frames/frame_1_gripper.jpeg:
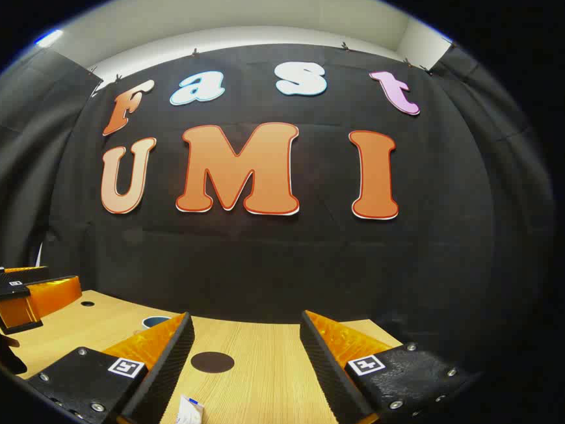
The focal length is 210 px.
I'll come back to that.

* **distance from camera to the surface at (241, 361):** 12.7 in
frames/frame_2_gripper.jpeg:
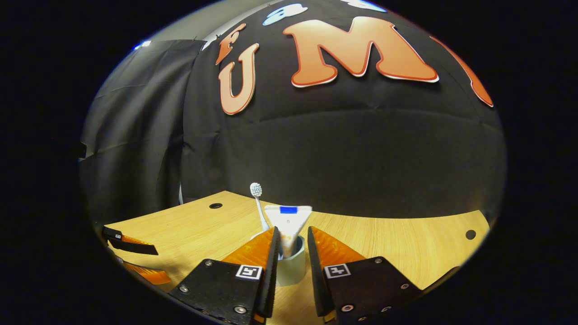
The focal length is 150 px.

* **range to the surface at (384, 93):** 8.0 in
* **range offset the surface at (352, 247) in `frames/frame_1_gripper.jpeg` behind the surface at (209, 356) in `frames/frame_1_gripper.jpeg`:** 8.1 in
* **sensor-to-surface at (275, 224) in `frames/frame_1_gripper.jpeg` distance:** 21.2 in
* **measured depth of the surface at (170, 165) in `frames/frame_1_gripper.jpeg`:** 22.0 in
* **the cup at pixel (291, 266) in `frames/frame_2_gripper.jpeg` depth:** 5.2 in
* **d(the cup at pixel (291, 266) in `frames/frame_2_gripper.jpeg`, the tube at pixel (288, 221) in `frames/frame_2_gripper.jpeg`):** 2.6 in
